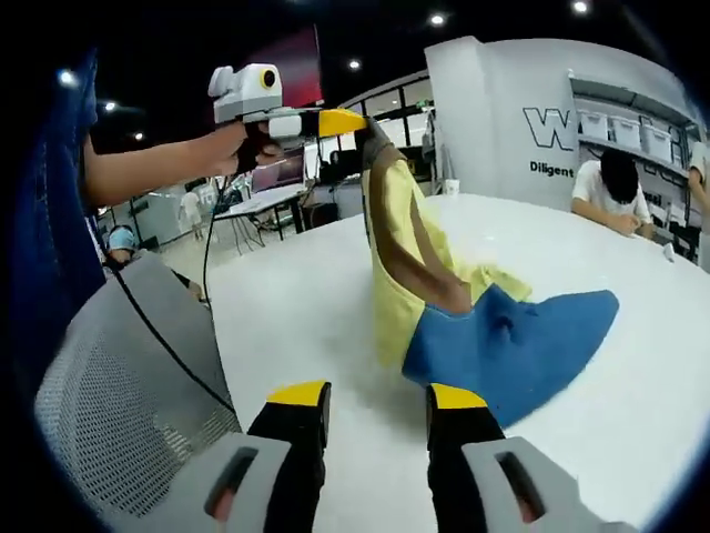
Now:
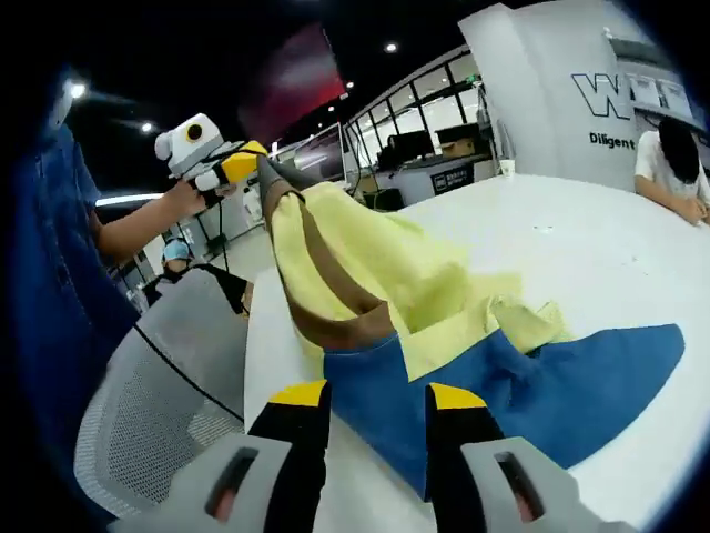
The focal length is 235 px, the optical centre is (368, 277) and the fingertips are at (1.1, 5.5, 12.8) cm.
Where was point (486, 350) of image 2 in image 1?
[488, 301]
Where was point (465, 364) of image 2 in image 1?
[473, 315]
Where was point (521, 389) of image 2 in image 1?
[515, 333]
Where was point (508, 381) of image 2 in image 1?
[505, 328]
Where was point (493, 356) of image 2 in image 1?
[493, 307]
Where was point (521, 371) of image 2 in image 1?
[516, 316]
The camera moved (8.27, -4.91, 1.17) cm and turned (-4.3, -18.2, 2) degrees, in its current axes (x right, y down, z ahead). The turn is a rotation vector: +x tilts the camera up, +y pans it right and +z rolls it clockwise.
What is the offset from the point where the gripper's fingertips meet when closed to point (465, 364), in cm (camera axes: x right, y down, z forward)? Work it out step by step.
Match in image 1: (473, 315)
Lens distortion: noticeable, but triangulation still works here
Corrected for the turn = (473, 315) rotated by (4.3, 18.2, -2) degrees = (581, 298)
Parallax in x = 581 − 465 = 116 px
Pixels from centre = 581 − 368 = 213 px
Depth = (focal length × move right − pixels from centre × move ahead) ÷ parallax = (235 × 8.27 − 213 × 1.17) ÷ 116 = (1943.45 − 249.21) ÷ 116 = 1694.24 ÷ 116 = 14.6 cm
Right of the camera ≈ 6.8 cm
Down from the camera ≈ 6.1 cm
From the fingertips = (right, down, depth) − fingertips = (6.8, 6.1, 14.6) − (1.1, 5.5, 12.8) = (5.7, 0.6, 1.8) cm
If I closed now, would that point be between the fingertips? no
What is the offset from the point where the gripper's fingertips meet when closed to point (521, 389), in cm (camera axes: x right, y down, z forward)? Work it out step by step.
Match in image 1: (515, 333)
Lens distortion: noticeable, but triangulation still works here
Corrected for the turn = (515, 333) rotated by (4.3, 18.2, -2) degrees = (648, 321)
Parallax in x = 648 − 521 = 127 px
Pixels from centre = 648 − 368 = 280 px
Depth = (focal length × move right − pixels from centre × move ahead) ÷ parallax = (235 × 8.27 − 280 × 1.17) ÷ 127 = (1943.45 − 327.6) ÷ 127 = 1615.85 ÷ 127 = 12.7 cm
Right of the camera ≈ 11.0 cm
Down from the camera ≈ 8.0 cm
From the fingertips = (right, down, depth) − fingertips = (11.0, 8.0, 12.7) − (1.1, 5.5, 12.8) = (9.9, 2.5, -0.1) cm
If I closed now, would that point be between the fingertips? no
